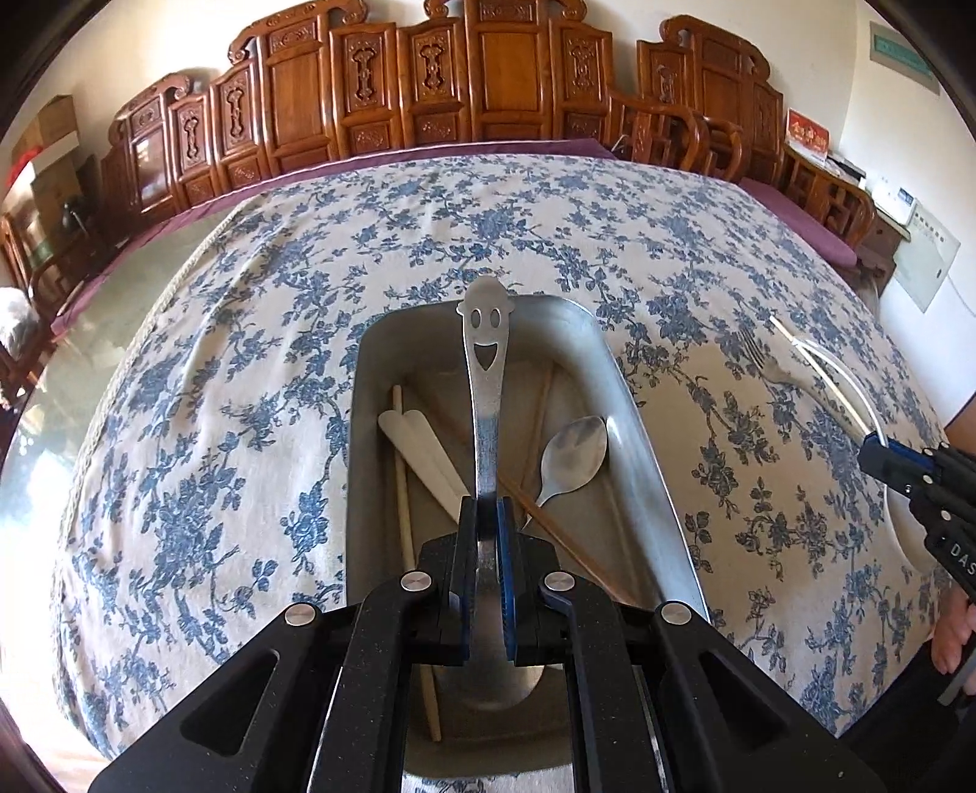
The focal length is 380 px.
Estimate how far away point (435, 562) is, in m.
0.091
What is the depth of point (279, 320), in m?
0.277
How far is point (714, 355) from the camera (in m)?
0.248
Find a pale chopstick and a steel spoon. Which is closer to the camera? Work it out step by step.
Pale chopstick: pixel (428, 692), depth ≈ 12.8 cm
Steel spoon: pixel (574, 455), depth ≈ 18.2 cm
Depths: 12.8 < 18.2
Closer to the camera: pale chopstick
